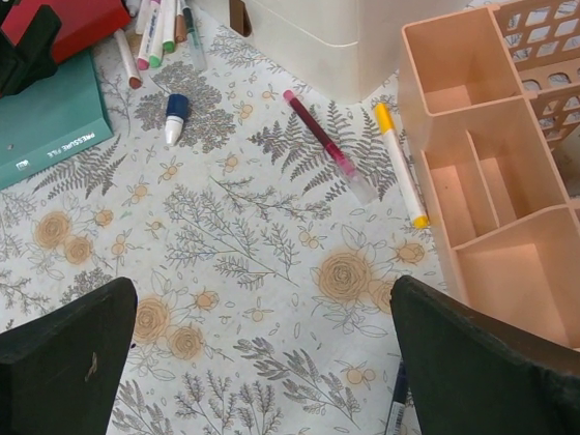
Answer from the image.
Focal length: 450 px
Operator: For the quickest grab of the peach organizer near (x=512, y=65), should the gripper parked at the left or right edge of the picture be used?
Robot: Right.
Operator: Which half of the photo, right or left, would you crop off to keep the part of the peach organizer near (x=512, y=65)?
Robot: Left.
